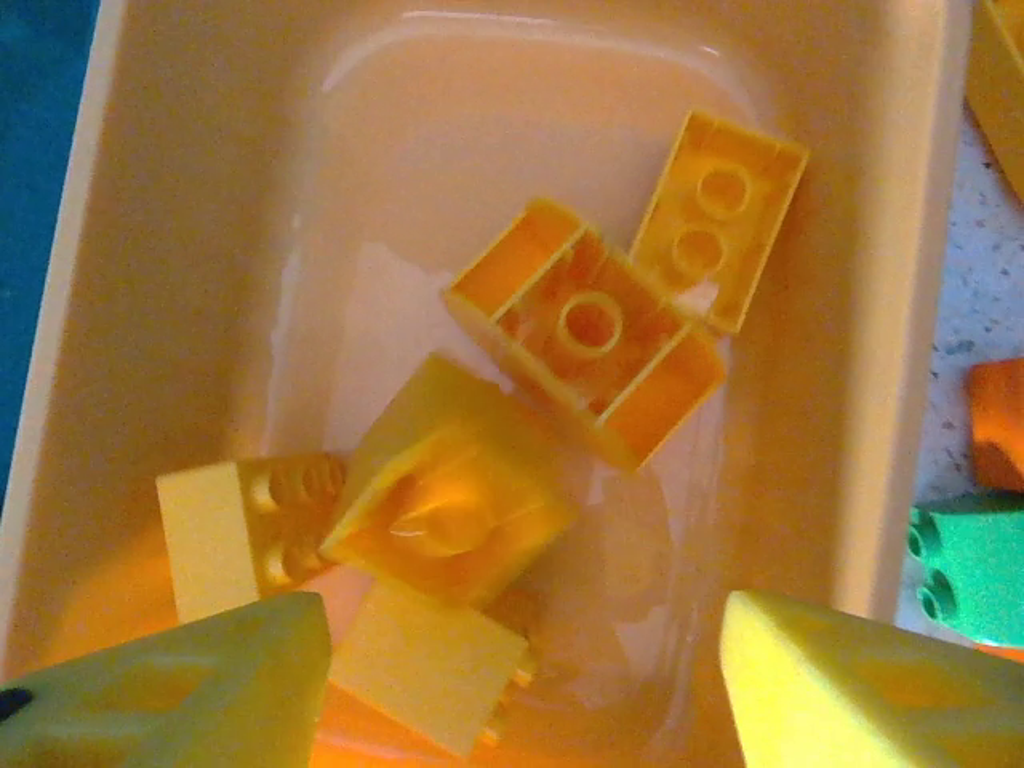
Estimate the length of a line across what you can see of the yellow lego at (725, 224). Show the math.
Actual size ≈ 3.1 cm
Opposite edges: (654, 195), (773, 243)
Size in the image = √((773 - 654)² + (243 - 195)²) = 128 px
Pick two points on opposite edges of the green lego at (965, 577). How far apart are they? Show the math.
Actual size ≈ 3.4 cm
Opposite edges: (965, 495), (965, 634)
Size in the image = 634 - 495 = 139 px
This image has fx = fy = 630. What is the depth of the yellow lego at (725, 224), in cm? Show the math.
Distance from the camera = focal length × actual size / size in the image = 630 × 3.1 / 128 = 15.3 cm
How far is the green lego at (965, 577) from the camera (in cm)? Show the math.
Distance from the camera = focal length × actual size / size in the image = 630 × 3.4 / 139 = 15.4 cm
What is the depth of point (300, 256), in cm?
18.9
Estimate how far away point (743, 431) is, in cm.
16.5
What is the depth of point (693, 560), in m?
0.172
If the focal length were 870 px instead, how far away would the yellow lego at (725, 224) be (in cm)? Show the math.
Distance from the camera = focal length × actual size / size in the image = 870 × 3.1 / 128 = 21.1 cm
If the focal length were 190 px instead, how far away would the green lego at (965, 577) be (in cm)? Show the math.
Distance from the camera = focal length × actual size / size in the image = 190 × 3.4 / 139 = 4.6 cm
